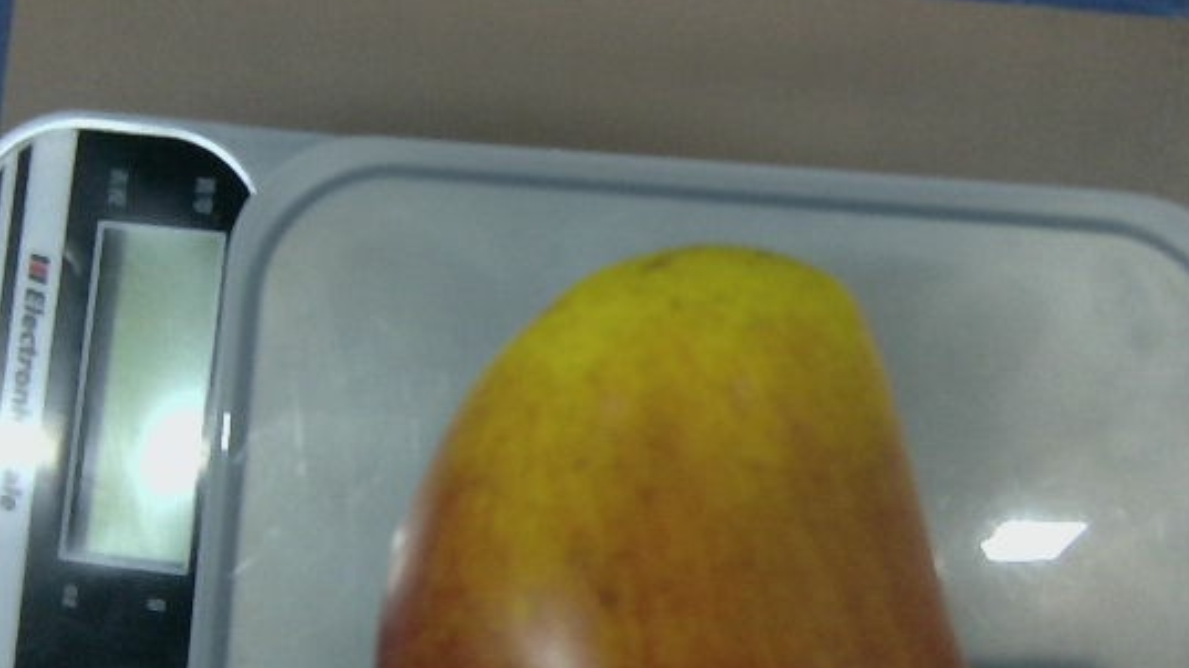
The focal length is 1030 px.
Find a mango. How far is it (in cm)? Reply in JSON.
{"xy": [671, 664], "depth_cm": 10.1}
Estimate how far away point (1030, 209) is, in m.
0.144
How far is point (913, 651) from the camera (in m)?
0.109
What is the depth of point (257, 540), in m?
0.148
